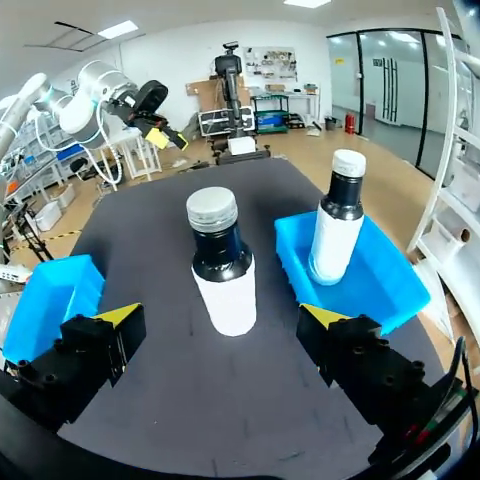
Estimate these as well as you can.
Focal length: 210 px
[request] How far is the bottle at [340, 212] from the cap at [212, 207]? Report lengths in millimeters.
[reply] 158 millimeters
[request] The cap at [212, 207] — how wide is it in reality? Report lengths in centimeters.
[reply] 3.7 centimeters
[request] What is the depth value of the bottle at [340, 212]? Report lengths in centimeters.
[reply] 22.4 centimeters
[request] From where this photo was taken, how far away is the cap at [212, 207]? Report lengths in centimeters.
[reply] 15.6 centimeters
